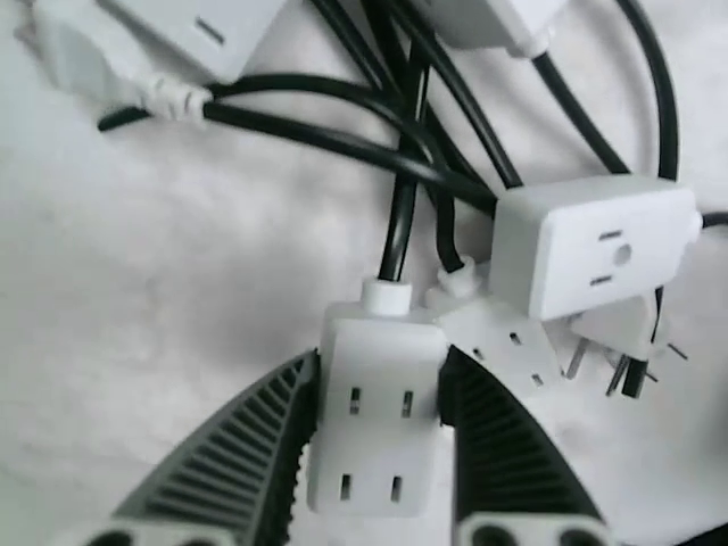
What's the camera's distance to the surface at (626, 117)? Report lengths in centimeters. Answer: 12.5
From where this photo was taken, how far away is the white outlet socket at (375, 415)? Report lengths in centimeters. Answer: 12.1
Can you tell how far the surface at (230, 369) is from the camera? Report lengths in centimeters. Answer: 17.2
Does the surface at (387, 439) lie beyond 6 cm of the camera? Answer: Yes
